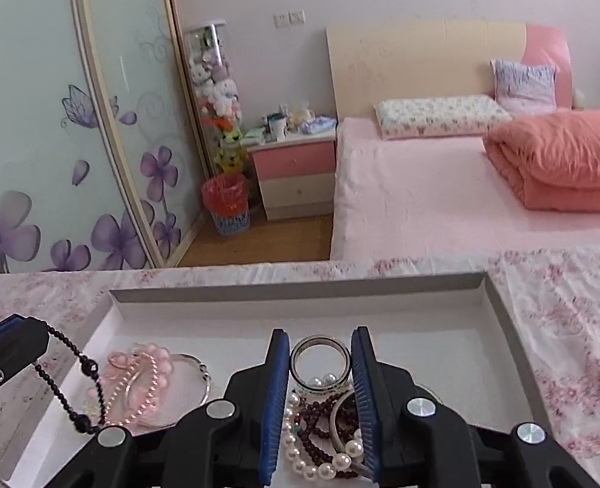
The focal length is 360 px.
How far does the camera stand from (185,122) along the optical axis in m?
2.00

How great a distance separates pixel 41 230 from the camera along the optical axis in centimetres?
98.1

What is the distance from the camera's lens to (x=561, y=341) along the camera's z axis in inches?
7.95

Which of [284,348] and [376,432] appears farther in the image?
[284,348]

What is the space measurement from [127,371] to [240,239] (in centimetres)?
169.8

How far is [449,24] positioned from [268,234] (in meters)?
1.54

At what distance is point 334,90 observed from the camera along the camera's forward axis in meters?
1.95

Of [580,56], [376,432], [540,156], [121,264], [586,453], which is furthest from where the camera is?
[580,56]

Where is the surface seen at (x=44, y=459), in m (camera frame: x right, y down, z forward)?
(-0.189, 0.154, 0.179)

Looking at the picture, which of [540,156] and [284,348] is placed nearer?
[284,348]

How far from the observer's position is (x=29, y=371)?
0.858 feet

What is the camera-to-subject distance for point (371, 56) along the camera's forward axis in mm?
1753

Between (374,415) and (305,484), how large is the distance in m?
0.12

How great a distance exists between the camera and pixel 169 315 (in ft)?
0.96

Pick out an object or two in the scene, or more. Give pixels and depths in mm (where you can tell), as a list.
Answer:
- black bead strand [66, 389]
- wide silver ring band [319, 363]
- white tray [502, 313]: 208 mm
- dark red bead string [310, 427]
- pink bead bracelet [138, 383]
- thin silver bangle [198, 373]

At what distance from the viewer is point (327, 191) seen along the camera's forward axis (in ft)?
6.23

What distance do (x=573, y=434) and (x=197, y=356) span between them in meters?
0.26

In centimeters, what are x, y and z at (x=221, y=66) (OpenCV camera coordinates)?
(-43.5, -95.7, 176.3)
